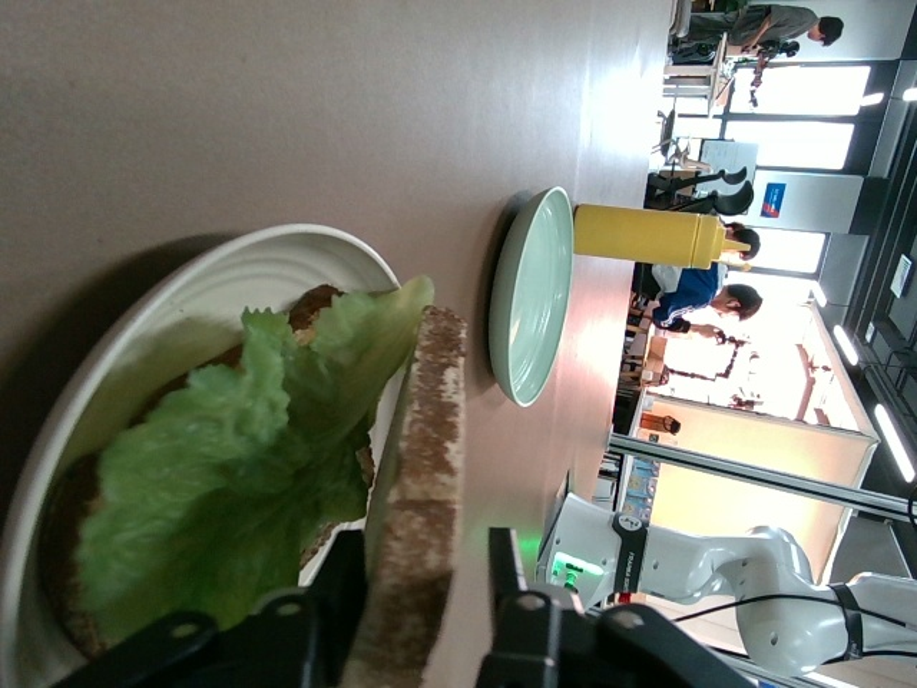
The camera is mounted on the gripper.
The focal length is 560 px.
**So how far away from us is the top bread slice in this picture?**
127 mm

**Which direction, left or right, aligns the end effector with the lettuce?**
left

**The top bread slice - up or down from the gripper axis in the wrist image?**
up

**Tell me whether the lettuce is above or below the gripper axis in the wrist view, and how far.**
31 mm up

